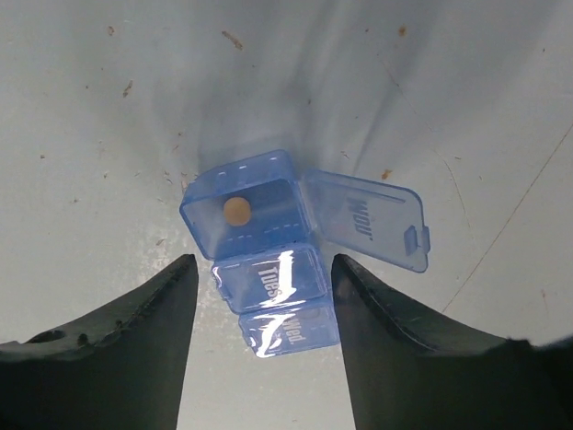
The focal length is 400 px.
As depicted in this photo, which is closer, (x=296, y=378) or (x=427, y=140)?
(x=427, y=140)

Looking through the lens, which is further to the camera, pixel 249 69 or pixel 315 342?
pixel 315 342

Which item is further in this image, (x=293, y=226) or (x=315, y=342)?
(x=315, y=342)

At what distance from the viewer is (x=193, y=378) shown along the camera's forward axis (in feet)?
0.701

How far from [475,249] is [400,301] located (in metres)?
0.088

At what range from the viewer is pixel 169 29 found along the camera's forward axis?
0.116 meters

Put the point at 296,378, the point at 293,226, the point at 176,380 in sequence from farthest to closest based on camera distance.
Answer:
the point at 296,378, the point at 293,226, the point at 176,380

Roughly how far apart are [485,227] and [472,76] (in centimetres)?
6.4

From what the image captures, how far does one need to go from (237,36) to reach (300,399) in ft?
0.645

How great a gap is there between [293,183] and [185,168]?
42mm

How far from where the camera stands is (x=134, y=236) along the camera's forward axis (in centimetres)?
15.7

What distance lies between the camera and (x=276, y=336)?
0.150 meters

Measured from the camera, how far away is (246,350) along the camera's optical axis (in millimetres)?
202

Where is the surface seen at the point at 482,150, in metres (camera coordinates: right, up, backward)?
(0.070, 0.023, -0.145)

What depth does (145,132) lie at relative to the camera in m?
0.133

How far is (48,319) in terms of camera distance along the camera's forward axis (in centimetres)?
18.2

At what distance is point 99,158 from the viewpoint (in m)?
0.138

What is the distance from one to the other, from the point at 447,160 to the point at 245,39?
0.272ft

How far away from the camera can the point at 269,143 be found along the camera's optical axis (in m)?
0.138

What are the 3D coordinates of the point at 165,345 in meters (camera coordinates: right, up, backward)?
(-0.030, -0.032, -0.094)

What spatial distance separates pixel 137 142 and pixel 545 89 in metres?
0.138

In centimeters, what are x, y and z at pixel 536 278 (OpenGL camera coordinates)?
(11.3, -2.9, -18.3)

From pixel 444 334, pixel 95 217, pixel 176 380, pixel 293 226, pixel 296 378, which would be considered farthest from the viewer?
pixel 296 378
